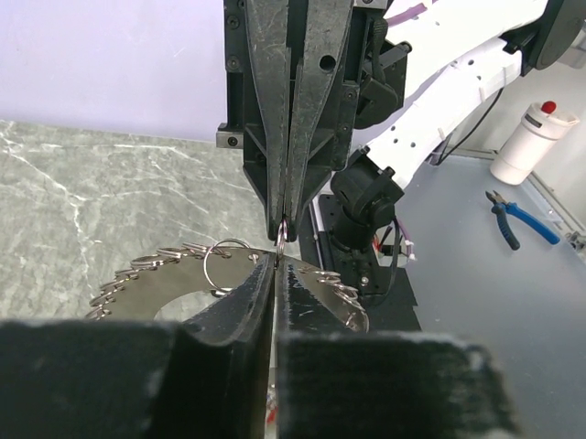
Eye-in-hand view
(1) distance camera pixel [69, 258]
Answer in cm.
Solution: Maybe 45 centimetres.
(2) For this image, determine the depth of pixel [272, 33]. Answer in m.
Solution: Depth: 0.16 metres.
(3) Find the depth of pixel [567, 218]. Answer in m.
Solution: Approximately 0.74 metres.
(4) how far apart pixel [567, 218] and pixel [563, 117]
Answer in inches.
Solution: It's about 8 inches.
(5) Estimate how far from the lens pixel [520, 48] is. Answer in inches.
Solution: Somewhere near 15 inches.
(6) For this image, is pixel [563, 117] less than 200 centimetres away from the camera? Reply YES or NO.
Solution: YES.
